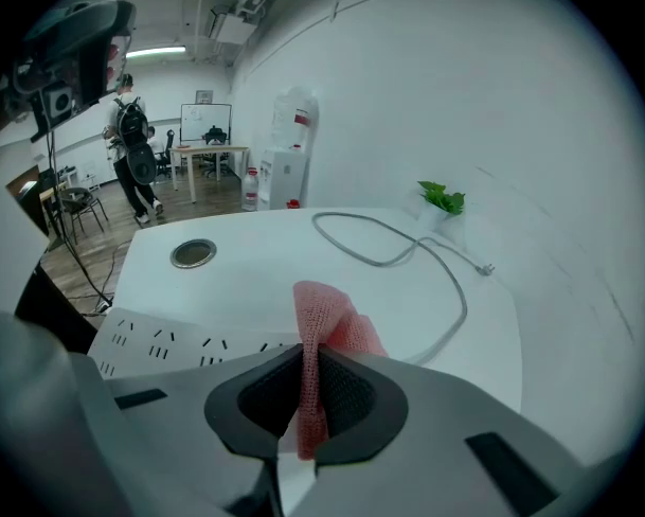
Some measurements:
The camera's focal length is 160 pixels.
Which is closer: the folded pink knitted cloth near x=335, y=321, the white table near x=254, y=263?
The folded pink knitted cloth.
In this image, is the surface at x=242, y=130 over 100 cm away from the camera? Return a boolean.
True
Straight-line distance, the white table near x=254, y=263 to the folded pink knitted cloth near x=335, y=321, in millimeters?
148 mm.
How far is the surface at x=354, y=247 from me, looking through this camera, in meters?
0.314 m.
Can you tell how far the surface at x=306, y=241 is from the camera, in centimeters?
28.7 cm.
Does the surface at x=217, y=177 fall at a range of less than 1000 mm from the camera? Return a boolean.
False
